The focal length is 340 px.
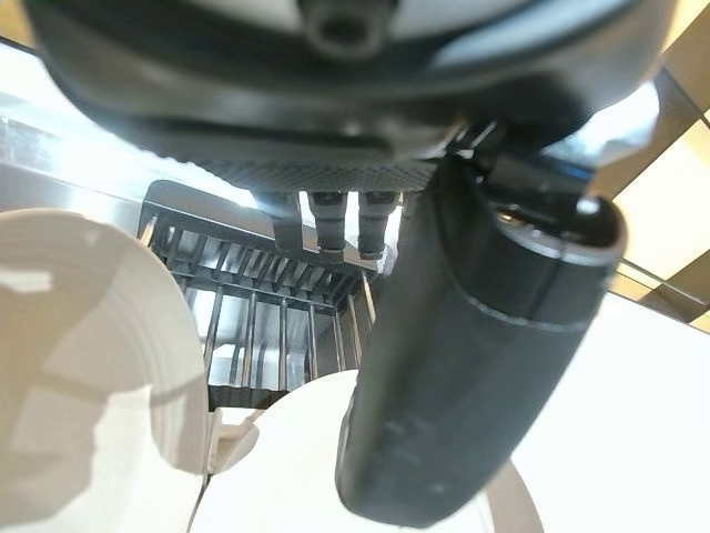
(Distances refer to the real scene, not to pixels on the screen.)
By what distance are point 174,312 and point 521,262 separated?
0.209 meters

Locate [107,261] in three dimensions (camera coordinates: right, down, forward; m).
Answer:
(-0.124, -0.009, 0.159)

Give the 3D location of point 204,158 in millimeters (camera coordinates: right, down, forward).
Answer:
(-31, -22, 62)

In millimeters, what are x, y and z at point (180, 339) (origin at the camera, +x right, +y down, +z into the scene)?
(-119, 36, 211)

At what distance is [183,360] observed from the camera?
217mm

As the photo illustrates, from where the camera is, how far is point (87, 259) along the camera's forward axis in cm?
15.0

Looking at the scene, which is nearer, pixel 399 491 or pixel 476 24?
pixel 476 24

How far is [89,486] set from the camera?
17.2cm

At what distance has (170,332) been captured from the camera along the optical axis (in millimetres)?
205

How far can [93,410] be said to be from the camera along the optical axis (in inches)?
6.98

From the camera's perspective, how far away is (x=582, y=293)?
0.150 ft

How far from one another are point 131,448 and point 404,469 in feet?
0.720

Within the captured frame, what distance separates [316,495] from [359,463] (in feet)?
0.681

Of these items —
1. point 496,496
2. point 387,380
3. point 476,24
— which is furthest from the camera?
point 496,496

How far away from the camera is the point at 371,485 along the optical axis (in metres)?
0.071

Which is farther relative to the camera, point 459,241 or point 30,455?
point 30,455

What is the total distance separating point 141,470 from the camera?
210 mm

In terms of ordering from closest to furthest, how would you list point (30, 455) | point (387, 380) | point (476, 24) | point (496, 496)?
point (476, 24) → point (387, 380) → point (30, 455) → point (496, 496)

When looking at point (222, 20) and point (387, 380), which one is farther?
point (387, 380)

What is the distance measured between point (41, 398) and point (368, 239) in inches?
6.22

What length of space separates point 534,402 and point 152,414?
0.244 meters

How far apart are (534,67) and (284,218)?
11.6cm

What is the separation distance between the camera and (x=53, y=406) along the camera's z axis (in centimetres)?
15.0
